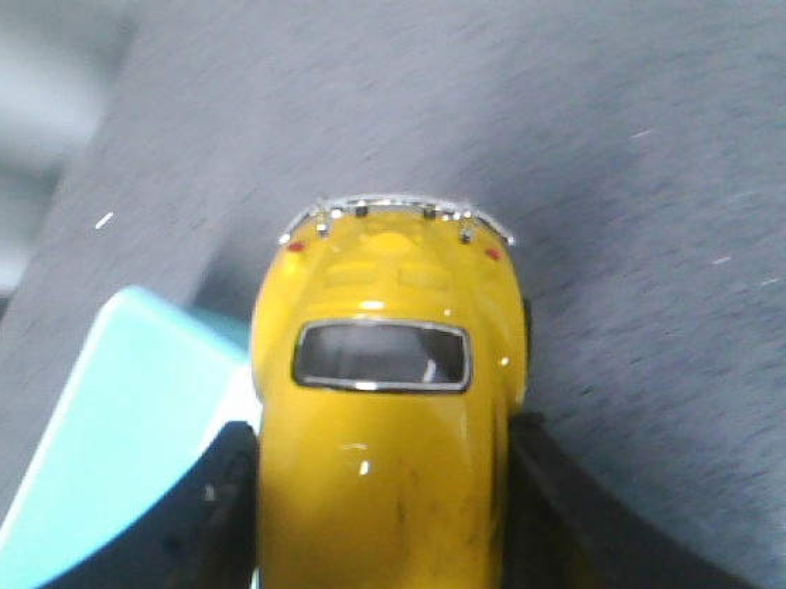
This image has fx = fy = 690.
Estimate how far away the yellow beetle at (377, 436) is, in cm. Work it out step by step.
Physical span ≈ 3.7 cm
Opposite edges: (260, 436), (506, 437)
Span in pixels = √((506 − 260)² + (437 − 436)²) = 246 px
Distance from the camera = focal length × physical span ÷ span in pixels = 690 × 3.7 ÷ 246 = 10.4 cm
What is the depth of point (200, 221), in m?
0.404
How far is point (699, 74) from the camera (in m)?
0.303
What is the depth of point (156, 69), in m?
0.428
